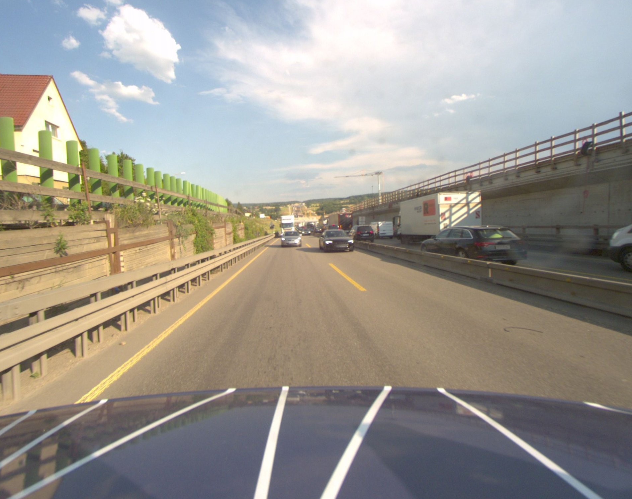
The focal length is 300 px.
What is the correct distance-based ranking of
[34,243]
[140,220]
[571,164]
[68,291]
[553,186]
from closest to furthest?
1. [34,243]
2. [68,291]
3. [140,220]
4. [571,164]
5. [553,186]

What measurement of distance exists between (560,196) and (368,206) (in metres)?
41.4

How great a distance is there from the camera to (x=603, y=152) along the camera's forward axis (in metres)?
15.8

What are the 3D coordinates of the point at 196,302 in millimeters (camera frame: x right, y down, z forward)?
(-2965, 1302, 7180)

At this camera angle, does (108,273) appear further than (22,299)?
Yes

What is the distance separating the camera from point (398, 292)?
7.94m

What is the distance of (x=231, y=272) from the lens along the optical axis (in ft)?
40.5

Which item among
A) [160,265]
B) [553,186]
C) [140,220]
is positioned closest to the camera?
[140,220]

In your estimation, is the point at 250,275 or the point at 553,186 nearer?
the point at 250,275

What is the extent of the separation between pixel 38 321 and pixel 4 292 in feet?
3.05

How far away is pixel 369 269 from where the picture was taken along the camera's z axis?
1225 centimetres

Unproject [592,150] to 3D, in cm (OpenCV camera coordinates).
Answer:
(1338, -489, 1608)

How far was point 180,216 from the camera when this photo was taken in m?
10.2

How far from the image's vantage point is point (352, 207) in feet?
248

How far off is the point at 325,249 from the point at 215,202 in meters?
7.85

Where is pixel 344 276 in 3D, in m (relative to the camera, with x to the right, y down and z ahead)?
(0.91, 0.90, 10.68)

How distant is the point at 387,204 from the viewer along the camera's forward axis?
48.2 meters

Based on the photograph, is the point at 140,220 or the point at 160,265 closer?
the point at 140,220

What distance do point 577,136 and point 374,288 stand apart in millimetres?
16036

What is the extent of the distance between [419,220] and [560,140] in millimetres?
8338

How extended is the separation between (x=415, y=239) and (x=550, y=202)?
26.4 feet

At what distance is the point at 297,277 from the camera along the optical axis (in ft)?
35.2

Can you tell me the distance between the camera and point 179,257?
9.28m
